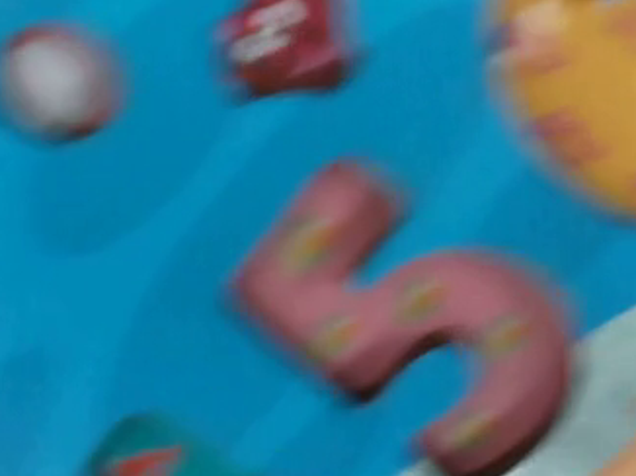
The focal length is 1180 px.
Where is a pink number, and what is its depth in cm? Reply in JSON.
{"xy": [465, 297], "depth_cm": 12.4}
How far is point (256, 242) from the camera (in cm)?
12.3
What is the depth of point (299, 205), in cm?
12.1
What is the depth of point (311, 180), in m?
0.120
